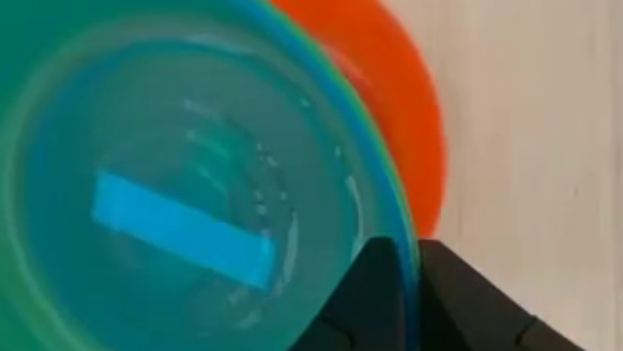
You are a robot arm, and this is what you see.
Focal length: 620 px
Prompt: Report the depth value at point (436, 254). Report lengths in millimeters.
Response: 98 mm

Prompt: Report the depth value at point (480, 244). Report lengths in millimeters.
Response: 207 mm

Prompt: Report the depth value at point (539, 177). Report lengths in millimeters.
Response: 203 mm

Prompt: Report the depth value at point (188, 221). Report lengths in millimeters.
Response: 139 mm

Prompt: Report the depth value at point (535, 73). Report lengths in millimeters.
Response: 203 mm

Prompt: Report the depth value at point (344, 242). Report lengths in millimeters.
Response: 132 mm

